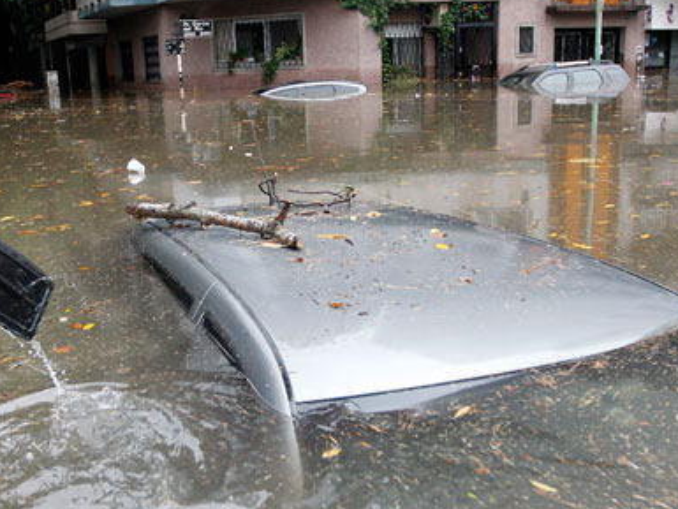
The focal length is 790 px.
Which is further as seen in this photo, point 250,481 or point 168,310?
point 168,310

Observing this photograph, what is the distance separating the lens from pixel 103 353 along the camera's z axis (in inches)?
150

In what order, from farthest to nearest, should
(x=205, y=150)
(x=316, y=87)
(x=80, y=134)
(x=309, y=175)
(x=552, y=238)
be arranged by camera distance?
(x=316, y=87) → (x=80, y=134) → (x=205, y=150) → (x=309, y=175) → (x=552, y=238)

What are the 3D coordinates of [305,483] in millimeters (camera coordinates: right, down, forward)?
(-110, 745, 2593)

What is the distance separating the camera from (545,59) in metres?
27.7

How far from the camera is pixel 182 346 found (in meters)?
3.81

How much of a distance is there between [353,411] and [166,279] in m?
1.59

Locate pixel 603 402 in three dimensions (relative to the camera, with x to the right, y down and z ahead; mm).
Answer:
(988, 553, 3006)

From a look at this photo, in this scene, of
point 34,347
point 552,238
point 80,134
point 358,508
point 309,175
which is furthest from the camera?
point 80,134

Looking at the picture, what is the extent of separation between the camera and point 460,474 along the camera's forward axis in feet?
8.60

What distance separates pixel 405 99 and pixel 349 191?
15.3 meters

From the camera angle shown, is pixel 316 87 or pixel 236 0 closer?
pixel 316 87

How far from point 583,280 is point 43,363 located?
252cm

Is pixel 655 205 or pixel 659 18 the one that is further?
pixel 659 18

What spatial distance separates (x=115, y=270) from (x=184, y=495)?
2.89 meters

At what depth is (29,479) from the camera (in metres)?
2.70

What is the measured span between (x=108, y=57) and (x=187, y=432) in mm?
34610

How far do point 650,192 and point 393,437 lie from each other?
5.11m

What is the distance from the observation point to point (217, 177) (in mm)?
8688

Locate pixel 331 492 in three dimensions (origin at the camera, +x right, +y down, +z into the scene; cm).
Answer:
(-2, 76, 255)

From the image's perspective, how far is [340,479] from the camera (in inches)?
103

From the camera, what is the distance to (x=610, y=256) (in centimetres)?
518

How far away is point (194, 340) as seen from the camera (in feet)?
12.5
